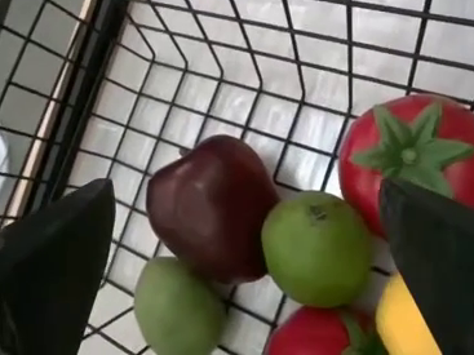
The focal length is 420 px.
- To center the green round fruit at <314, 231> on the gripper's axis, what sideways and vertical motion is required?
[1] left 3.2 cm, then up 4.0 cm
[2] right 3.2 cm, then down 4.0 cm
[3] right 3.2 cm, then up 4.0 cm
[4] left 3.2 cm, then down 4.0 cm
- 2
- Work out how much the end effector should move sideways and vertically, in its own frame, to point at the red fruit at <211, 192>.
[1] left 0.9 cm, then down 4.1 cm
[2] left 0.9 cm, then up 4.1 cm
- 1
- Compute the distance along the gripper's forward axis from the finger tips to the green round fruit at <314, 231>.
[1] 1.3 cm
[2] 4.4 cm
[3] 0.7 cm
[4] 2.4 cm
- 2
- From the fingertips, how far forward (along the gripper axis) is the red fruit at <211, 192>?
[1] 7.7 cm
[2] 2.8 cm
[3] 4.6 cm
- 1
